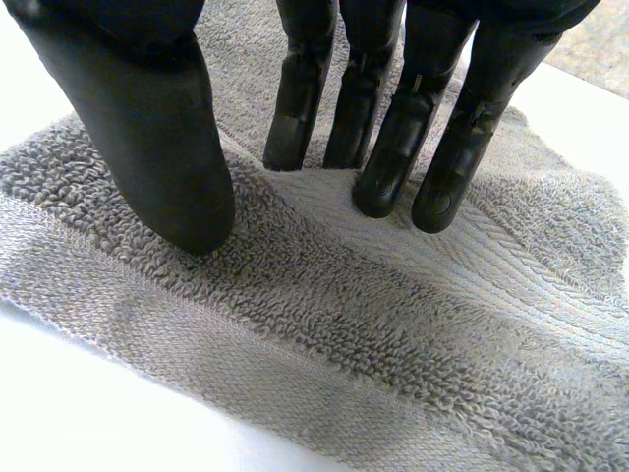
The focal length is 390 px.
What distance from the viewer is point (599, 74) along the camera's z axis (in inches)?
25.85

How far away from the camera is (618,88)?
24.99 inches
